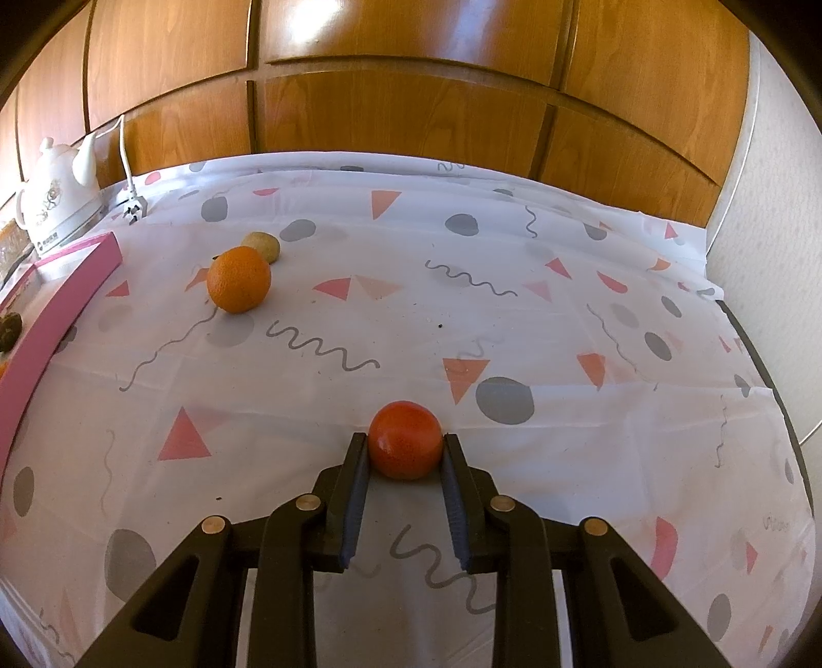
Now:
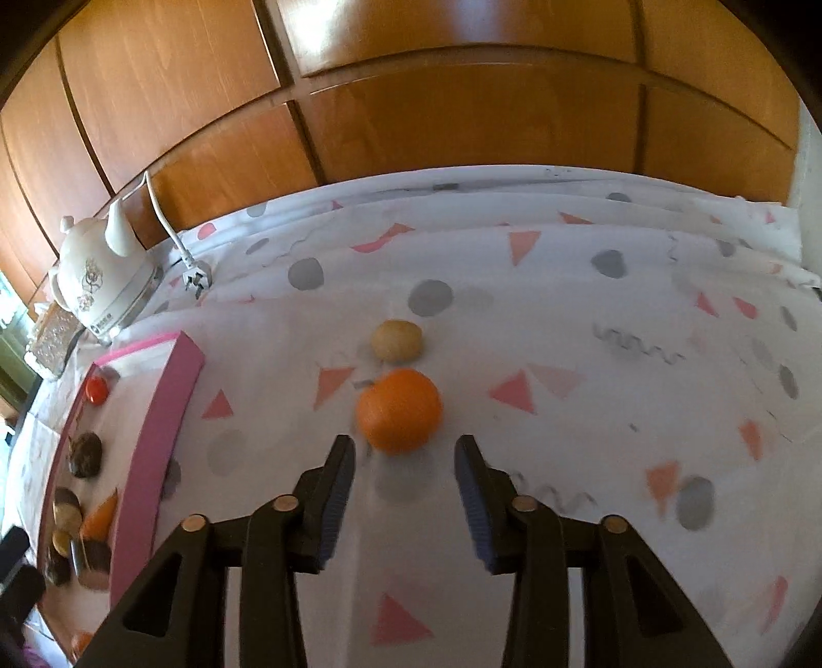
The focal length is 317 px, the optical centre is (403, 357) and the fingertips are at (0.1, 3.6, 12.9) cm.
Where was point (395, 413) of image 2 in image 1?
[228, 268]
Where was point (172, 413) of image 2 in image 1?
[82, 293]
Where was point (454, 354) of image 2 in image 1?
[299, 264]
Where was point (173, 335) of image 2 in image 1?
[103, 236]
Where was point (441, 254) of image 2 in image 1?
[317, 201]
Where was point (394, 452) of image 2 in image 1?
[228, 312]
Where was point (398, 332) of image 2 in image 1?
[258, 239]
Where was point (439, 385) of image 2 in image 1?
[276, 274]
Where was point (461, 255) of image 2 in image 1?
[332, 204]
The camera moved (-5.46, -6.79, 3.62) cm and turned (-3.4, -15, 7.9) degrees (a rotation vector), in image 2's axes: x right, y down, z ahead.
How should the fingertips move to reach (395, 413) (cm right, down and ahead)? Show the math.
Same point in image 1: (228, 268)
Lens distortion: too large to triangulate
Depth by eye ≈ 12.6 cm
Right of the camera = (x − centre x) × depth / focal length = (395 − 403) × 12.6 / 317 = -0.3 cm
Down from the camera = (y − centre y) × depth / focal length = (413 − 357) × 12.6 / 317 = 2.2 cm
From the fingertips = (right, down, depth) − fingertips = (-0.3, 2.2, 12.6) − (0.1, 3.6, 12.9) = (-0.4, -1.4, -0.3) cm
Between the fingers? maybe
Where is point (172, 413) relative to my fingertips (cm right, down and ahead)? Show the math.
Same point in image 1: (82, 293)
Lens distortion: too large to triangulate
Depth by eye ≈ 16.7 cm
Right of the camera ≈ -15.4 cm
Down from the camera ≈ 3.7 cm
From the fingertips = (right, down, depth) − fingertips = (-15.4, 3.7, 16.7) − (0.1, 3.6, 12.9) = (-15.5, 0.1, 3.8) cm
Between the fingers? no
